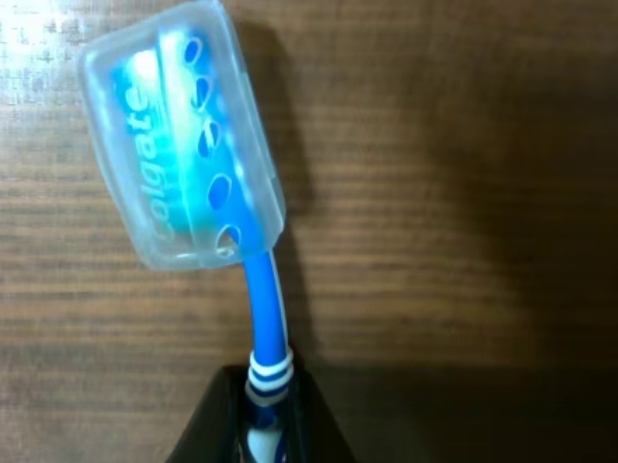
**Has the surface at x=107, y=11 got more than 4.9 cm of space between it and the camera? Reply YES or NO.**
YES

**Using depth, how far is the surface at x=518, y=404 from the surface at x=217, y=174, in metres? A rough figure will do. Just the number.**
0.09

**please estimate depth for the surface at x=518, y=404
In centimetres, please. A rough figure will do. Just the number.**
10

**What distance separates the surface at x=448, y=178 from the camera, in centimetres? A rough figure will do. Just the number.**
8

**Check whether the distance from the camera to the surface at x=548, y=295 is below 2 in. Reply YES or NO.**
NO

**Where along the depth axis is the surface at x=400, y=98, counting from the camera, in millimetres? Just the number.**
78

